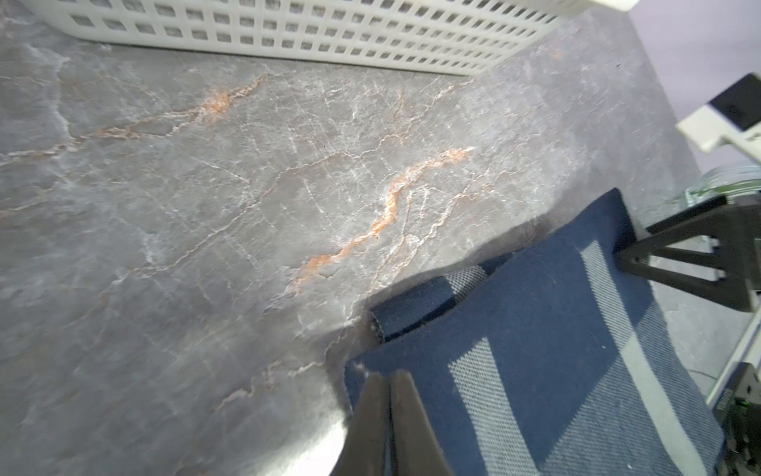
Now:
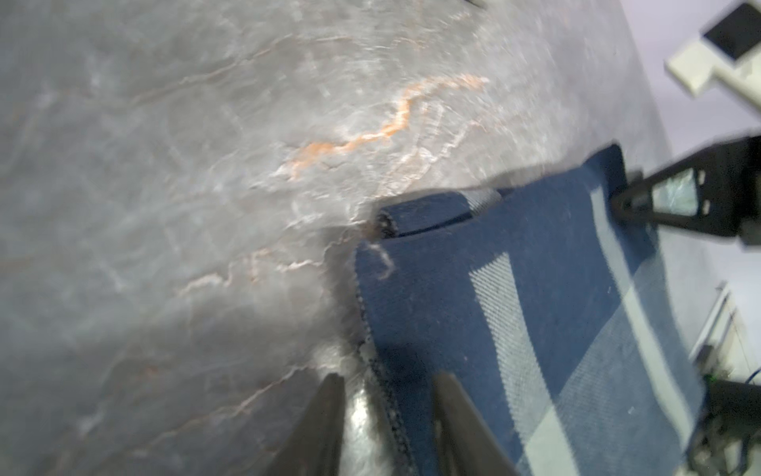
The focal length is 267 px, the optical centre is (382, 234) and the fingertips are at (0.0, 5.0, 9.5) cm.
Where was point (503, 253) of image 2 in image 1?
[482, 338]
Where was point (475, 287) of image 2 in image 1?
[454, 377]
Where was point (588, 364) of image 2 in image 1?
[579, 425]
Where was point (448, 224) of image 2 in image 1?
[429, 319]
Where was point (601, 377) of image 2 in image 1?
[594, 436]
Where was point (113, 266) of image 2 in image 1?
[170, 396]
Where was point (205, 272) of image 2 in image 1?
[234, 389]
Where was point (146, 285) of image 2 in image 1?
[193, 407]
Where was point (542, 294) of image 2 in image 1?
[526, 367]
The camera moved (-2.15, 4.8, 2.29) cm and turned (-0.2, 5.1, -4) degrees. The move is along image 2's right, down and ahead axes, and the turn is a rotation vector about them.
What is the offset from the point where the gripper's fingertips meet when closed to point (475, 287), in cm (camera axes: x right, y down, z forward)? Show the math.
Same point in image 1: (454, 377)
Lens distortion: small, but non-square pixels can throw off triangulation
Depth by eye: about 12.2 cm
Right of the camera = (x - centre x) * depth / focal length = (475 - 382) * 12.2 / 267 = 4.2 cm
Down from the camera = (y - centre y) * depth / focal length = (287 - 234) * 12.2 / 267 = 2.4 cm
From the fingertips = (right, down, depth) - fingertips = (4.2, 2.4, 12.2) - (0.0, 5.0, 9.5) = (4.2, -2.6, 2.7) cm
Is that point where the fingertips would close? no
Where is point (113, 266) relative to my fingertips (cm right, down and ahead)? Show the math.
Same point in image 1: (170, 396)
Lens distortion: small, but non-square pixels can throw off triangulation
Depth by eye: about 8.1 cm
Right of the camera = (x - centre x) * depth / focal length = (113 - 382) * 8.1 / 267 = -8.2 cm
Down from the camera = (y - centre y) * depth / focal length = (266 - 234) * 8.1 / 267 = 1.0 cm
From the fingertips = (right, down, depth) - fingertips = (-8.2, 1.0, 8.1) - (0.0, 5.0, 9.5) = (-8.2, -4.0, -1.4) cm
Is that point where the fingertips would close? no
